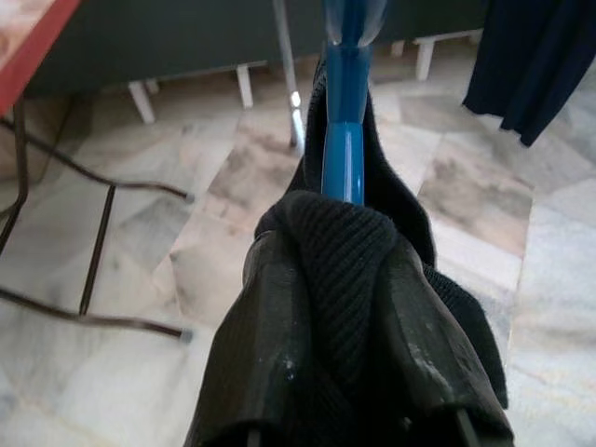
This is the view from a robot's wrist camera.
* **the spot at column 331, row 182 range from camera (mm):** 97
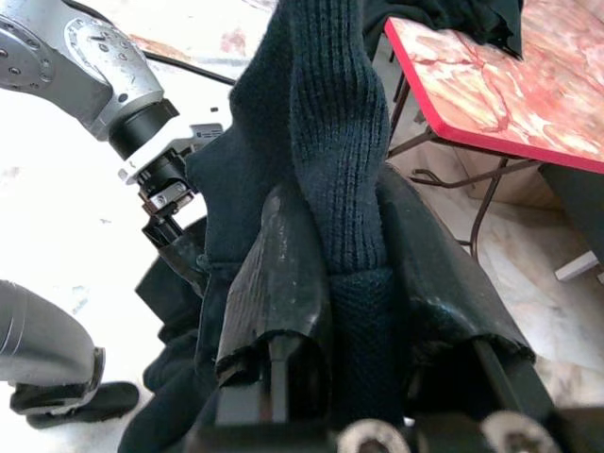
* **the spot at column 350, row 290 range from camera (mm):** 61
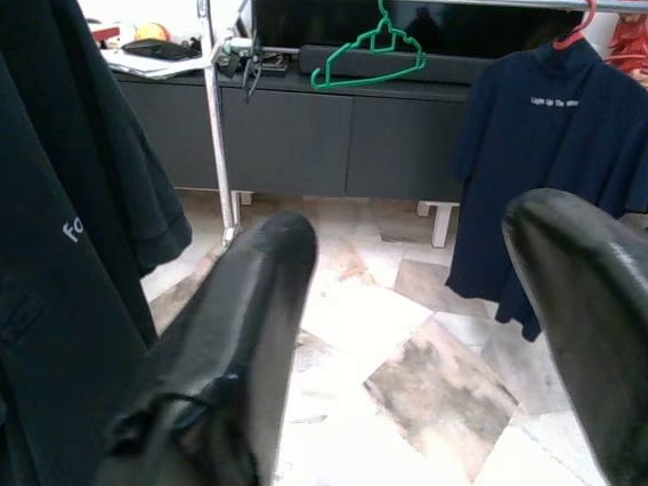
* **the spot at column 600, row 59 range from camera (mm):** 807
